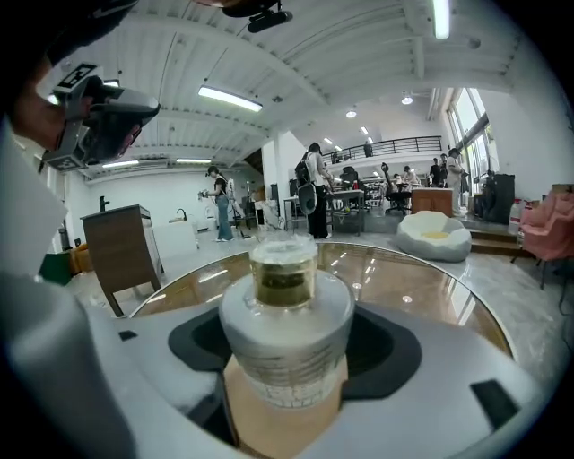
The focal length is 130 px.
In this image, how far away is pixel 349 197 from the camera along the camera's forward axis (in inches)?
89.01

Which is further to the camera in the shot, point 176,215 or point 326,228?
point 176,215

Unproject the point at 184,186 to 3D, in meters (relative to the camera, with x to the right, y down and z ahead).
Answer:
(-4.133, -1.725, 4.384)

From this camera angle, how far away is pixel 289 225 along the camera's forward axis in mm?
3697

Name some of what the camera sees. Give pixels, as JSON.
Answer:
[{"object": "table", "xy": [413, 286]}, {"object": "container", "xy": [286, 324]}]

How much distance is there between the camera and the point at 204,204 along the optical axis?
5.033 meters

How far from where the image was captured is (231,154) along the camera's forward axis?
14.499ft

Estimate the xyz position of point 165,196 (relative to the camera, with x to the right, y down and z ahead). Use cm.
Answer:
(-468.4, -128.5, 395.8)

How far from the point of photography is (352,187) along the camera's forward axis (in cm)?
242.2

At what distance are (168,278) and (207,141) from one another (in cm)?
413.3

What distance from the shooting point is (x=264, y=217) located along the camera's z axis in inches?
143.25

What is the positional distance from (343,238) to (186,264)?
2517 mm

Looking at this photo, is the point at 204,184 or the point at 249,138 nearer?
the point at 249,138

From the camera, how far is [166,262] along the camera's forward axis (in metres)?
1.691

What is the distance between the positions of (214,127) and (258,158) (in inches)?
85.68

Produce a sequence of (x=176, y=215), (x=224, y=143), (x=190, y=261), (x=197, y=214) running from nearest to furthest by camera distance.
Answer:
(x=190, y=261) → (x=224, y=143) → (x=176, y=215) → (x=197, y=214)

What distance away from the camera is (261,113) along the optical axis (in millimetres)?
2614

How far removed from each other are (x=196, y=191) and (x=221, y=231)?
335.8cm
